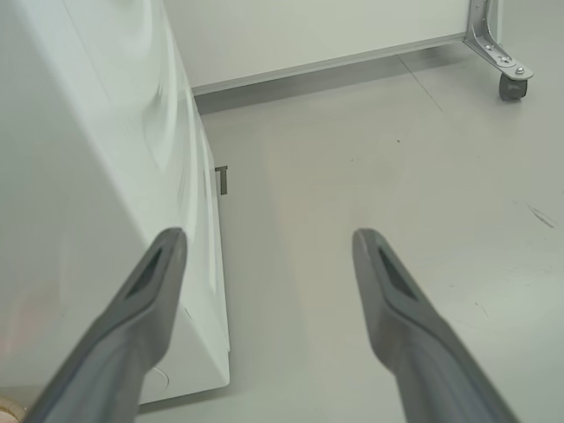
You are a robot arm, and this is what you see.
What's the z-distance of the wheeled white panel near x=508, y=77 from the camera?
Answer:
78.7 cm
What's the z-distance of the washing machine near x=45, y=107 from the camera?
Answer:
21.1 cm
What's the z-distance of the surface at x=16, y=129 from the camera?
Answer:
21.4 cm
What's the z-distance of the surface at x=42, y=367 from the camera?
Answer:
35.5 cm
